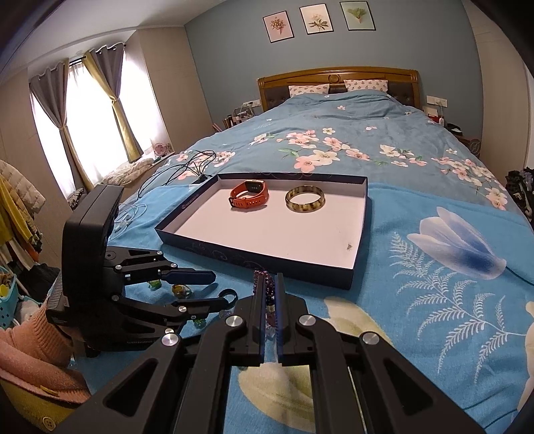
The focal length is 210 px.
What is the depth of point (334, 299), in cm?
18.2
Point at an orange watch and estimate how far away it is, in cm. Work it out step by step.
Position in the image: (253, 186)
Endpoints: (229, 197), (268, 190)
Size in pixels = √((268 - 229)² + (197 - 190)²) = 40 px
True size ≈ 7.0 cm
Depth = focal length · true size / size in pixels = 210 · 7.0 / 40 = 36.8 cm
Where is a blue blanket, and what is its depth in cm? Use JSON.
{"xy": [442, 268], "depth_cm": 16.5}
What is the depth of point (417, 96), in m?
1.278
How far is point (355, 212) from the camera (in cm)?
27.4
